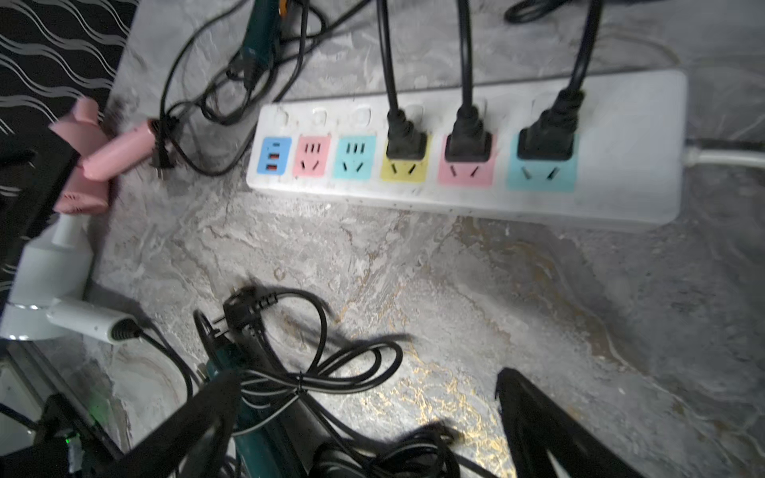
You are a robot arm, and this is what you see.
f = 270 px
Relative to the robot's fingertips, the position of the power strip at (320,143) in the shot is higher.
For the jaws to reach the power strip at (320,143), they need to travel 5 cm left, 5 cm up and 17 cm forward.
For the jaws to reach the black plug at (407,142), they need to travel 2 cm right, 6 cm up and 12 cm forward.
